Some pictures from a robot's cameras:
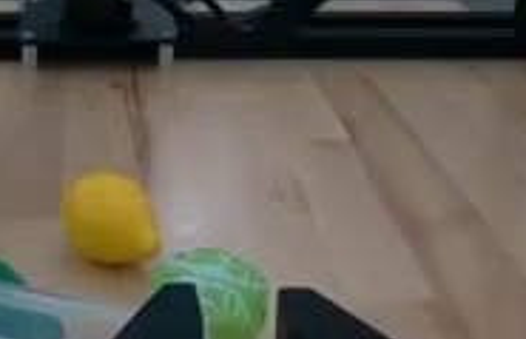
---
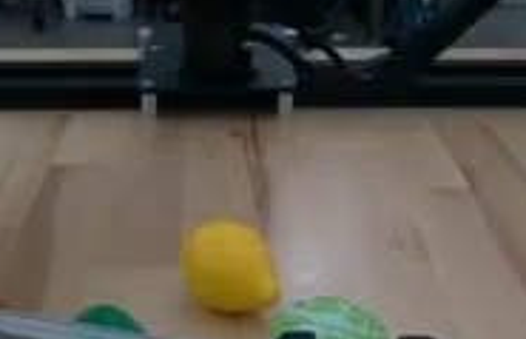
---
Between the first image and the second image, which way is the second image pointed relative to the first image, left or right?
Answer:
left
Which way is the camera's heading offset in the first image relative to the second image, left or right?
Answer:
right
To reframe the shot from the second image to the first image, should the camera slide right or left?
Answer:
right
